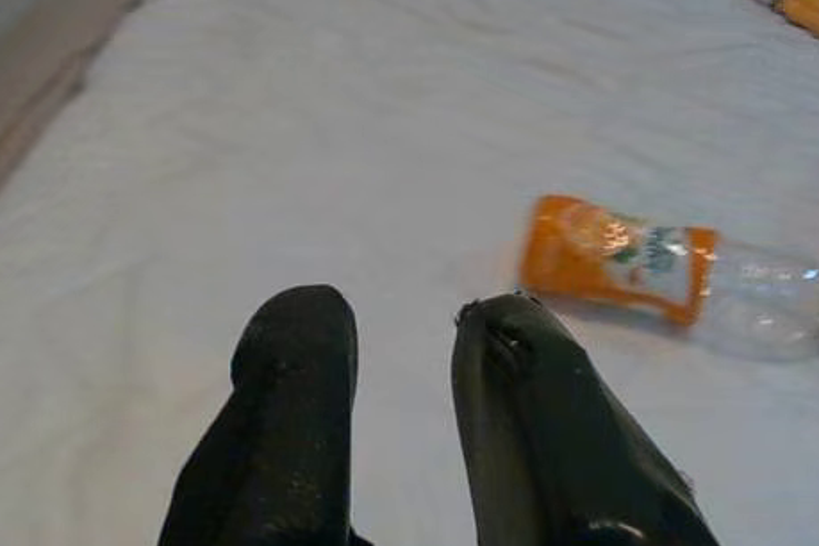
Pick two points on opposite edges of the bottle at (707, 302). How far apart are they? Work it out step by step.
Actual size: about 5.6 cm
Opposite edges: (696, 340), (726, 239)
Apparent size = sqrt((726 - 696)^2 + (340 - 239)^2) = 105 px
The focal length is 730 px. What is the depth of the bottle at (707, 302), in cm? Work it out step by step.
Depth = focal length * actual size / apparent size = 730 * 5.6 / 105 = 38.9 cm
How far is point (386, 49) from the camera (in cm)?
73.5
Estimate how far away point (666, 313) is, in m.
0.381
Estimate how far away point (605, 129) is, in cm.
57.9
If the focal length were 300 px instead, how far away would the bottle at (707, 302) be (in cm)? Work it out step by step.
Depth = focal length * actual size / apparent size = 300 * 5.6 / 105 = 16.0 cm
